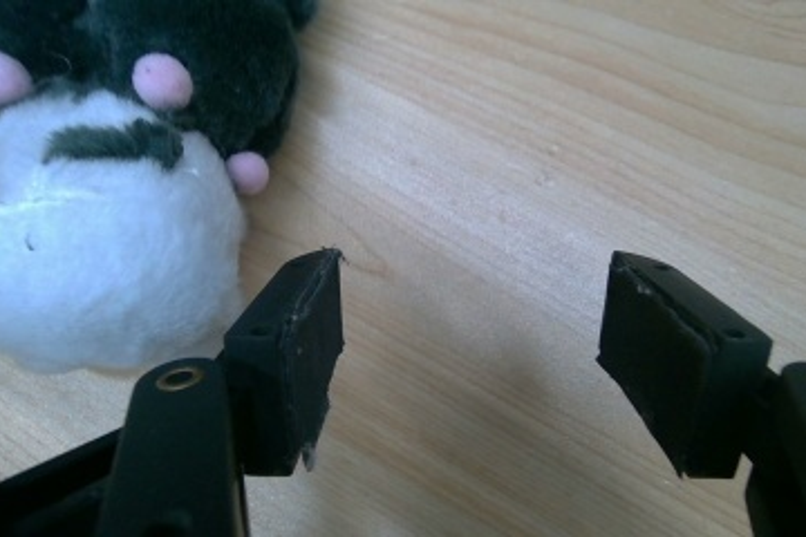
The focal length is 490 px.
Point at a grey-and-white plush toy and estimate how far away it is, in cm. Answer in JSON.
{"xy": [104, 224], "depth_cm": 7.8}
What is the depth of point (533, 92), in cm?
14.8
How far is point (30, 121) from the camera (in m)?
0.081
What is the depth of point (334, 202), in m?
0.134
